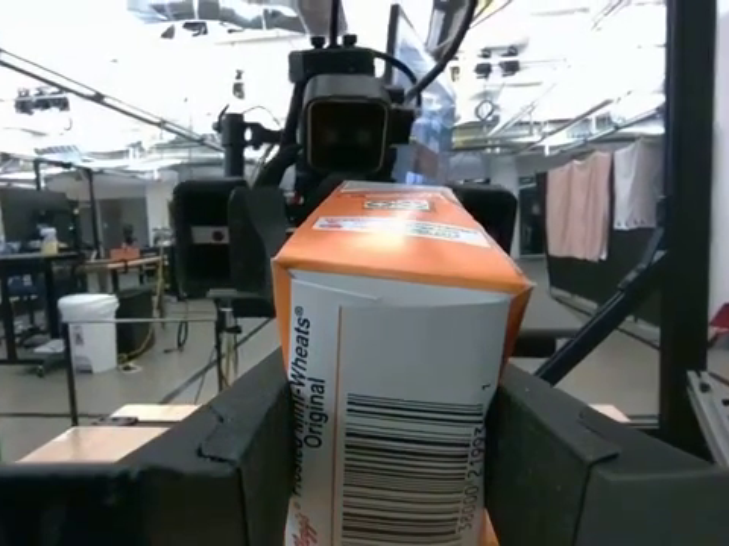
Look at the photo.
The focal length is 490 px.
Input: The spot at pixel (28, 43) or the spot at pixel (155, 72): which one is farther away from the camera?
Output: spot at pixel (155, 72)
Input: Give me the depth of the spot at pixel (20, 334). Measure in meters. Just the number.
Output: 4.05
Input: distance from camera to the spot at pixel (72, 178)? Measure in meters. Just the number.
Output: 4.82
